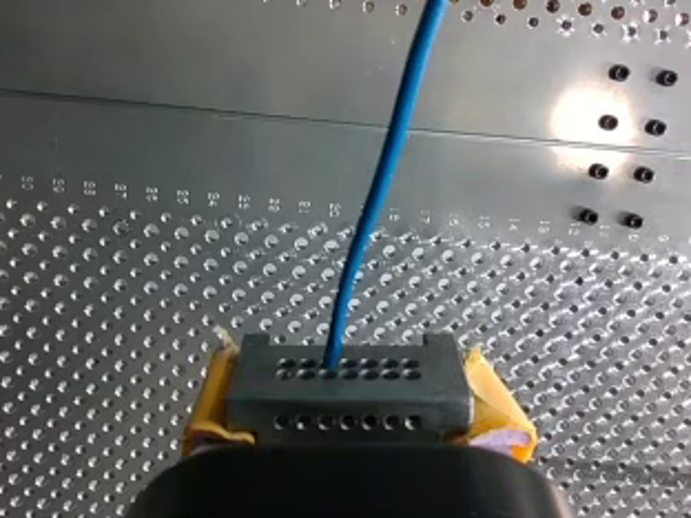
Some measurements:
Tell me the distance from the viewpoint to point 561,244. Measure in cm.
~45.0 cm.
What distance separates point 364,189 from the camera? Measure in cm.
~43.7 cm.
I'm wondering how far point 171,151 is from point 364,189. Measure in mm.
~126 mm.
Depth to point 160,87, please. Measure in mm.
~418 mm.
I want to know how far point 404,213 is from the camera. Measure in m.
~0.443 m.
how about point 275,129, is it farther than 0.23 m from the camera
Yes.
